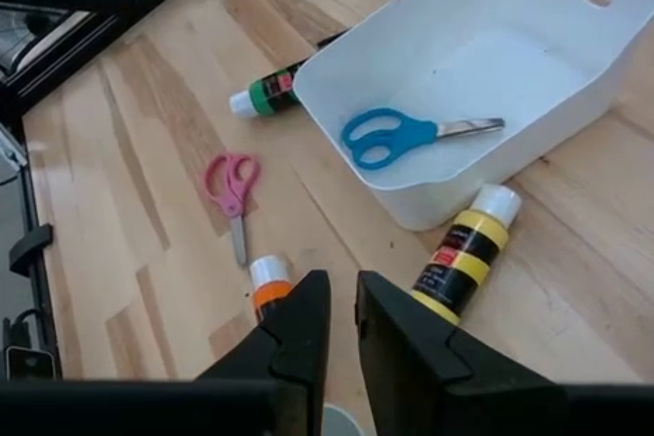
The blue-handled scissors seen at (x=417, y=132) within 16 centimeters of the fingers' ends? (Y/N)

N

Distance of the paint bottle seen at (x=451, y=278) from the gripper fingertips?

roughly 0.184 meters

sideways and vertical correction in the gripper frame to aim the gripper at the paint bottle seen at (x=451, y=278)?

right: 0.079 meters / down: 0.078 meters

